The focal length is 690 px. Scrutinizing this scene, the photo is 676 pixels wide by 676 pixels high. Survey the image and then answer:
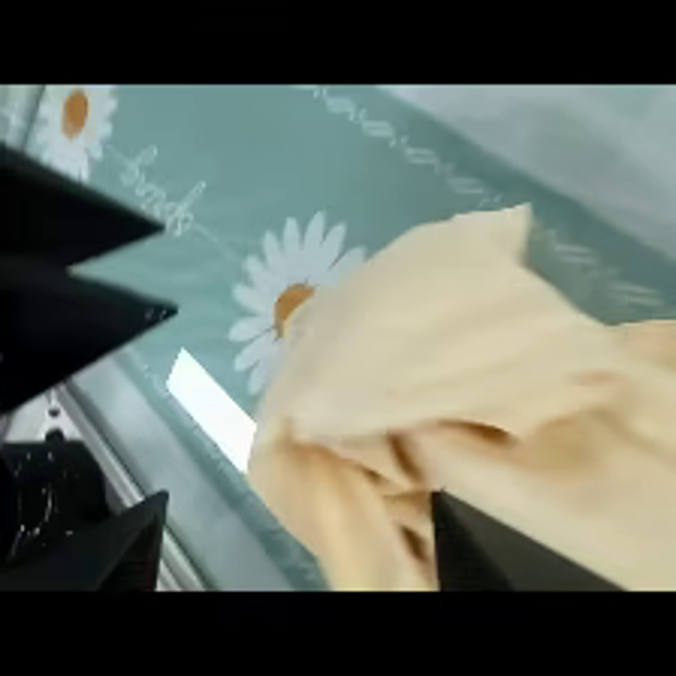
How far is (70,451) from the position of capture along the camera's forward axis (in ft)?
1.779

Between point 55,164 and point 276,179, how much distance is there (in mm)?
289

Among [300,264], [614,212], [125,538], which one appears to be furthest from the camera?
[300,264]

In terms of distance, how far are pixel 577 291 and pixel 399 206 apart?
0.112 m

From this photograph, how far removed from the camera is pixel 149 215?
1.759 feet

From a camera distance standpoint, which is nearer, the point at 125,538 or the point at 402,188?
the point at 125,538

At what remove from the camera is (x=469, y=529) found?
166 mm

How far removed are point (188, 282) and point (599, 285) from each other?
288mm

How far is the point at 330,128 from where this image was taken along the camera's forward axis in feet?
1.371

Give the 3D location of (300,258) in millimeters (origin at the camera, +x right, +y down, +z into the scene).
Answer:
(4, -73, 432)

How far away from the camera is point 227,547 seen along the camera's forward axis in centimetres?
46.3

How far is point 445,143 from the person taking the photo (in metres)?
0.365

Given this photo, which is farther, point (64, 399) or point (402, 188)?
point (64, 399)

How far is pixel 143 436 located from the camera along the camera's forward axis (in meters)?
0.527

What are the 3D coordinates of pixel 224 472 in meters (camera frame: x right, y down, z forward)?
(-0.046, 0.066, 0.468)

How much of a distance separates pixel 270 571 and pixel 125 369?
20.7 cm

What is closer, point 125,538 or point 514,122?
point 125,538

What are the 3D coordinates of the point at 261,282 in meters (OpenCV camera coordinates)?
(-0.021, -0.061, 0.453)

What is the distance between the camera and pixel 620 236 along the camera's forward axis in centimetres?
30.4

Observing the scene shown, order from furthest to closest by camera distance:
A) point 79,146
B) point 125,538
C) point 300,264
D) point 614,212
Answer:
point 79,146
point 300,264
point 614,212
point 125,538

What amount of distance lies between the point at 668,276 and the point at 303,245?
209 millimetres

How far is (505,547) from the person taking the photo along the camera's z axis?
15.4 cm

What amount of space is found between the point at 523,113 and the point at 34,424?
45.8cm
